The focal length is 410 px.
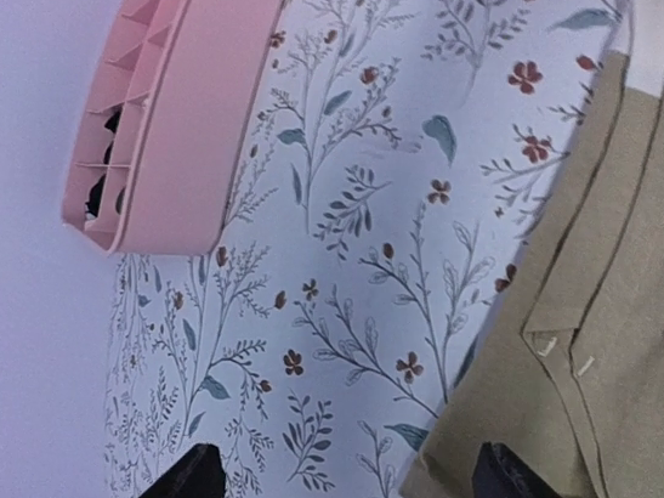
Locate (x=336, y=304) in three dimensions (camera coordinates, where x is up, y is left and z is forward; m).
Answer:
(-0.030, -0.003, 0.221)

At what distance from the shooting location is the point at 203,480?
7.8 cm

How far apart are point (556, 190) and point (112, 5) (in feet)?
1.62

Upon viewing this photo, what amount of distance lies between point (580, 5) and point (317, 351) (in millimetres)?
225

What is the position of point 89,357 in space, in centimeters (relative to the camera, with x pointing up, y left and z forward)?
(-13.3, 30.4, 44.6)

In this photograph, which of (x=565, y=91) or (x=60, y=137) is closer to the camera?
(x=565, y=91)

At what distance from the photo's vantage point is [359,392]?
204mm

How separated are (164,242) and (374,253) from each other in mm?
147

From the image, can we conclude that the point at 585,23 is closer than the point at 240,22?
Yes

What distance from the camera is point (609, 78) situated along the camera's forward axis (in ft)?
0.42

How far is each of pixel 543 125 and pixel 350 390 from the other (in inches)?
6.28

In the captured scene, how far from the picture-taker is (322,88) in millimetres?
249

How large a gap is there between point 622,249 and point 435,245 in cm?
8.4

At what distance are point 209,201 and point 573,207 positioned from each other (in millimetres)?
232

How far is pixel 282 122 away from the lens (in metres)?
0.27

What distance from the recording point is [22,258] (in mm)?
373

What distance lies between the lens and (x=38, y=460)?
399 mm

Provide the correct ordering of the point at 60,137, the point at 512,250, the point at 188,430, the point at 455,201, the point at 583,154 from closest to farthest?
the point at 583,154 → the point at 512,250 → the point at 455,201 → the point at 188,430 → the point at 60,137

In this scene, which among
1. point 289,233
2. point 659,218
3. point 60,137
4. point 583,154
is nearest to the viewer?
point 659,218

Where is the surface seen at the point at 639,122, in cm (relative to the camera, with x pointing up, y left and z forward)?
(4.9, -11.5, 12.1)

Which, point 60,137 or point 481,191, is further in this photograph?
point 60,137

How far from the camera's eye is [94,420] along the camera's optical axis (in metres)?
0.46

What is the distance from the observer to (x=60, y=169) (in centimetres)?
38.9
